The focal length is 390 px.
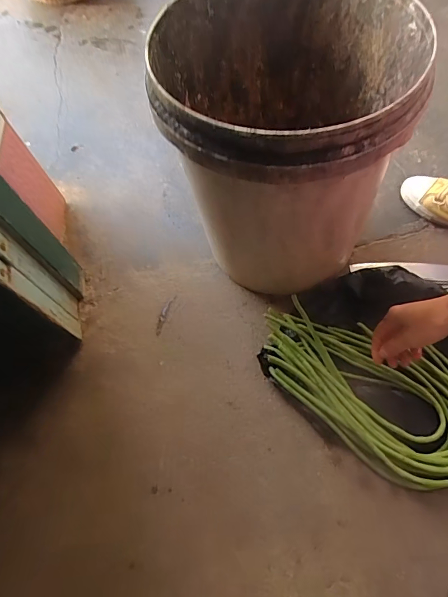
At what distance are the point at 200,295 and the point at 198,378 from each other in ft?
0.49

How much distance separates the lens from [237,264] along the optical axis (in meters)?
0.61

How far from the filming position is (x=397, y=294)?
1.944ft

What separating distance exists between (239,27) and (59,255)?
0.47 meters

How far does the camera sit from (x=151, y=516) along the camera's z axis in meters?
0.58

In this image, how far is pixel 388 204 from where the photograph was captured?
29.93 inches

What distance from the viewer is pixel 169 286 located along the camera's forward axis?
738mm

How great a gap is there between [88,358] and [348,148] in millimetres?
545

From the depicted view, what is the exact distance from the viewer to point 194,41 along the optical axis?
21.18 inches

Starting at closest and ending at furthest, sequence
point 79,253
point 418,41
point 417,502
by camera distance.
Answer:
1. point 418,41
2. point 417,502
3. point 79,253

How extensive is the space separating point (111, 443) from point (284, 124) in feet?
1.94

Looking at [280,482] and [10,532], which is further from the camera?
[10,532]

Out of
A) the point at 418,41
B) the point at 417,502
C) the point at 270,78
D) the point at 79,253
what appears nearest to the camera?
the point at 418,41

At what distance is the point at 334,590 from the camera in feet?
1.67

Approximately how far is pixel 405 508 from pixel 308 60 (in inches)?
26.55

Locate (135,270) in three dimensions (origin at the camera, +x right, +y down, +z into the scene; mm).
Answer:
(-168, -57, 772)

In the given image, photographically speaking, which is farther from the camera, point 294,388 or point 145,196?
point 145,196

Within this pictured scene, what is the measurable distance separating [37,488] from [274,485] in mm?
366

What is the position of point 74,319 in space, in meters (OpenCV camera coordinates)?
(-0.262, 0.035, 0.721)

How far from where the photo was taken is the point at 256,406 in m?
0.62

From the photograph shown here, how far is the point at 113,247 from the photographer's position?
81.3cm

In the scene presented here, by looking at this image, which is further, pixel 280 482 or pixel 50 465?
pixel 50 465

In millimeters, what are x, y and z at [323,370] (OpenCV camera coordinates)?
(151, 107, 585)
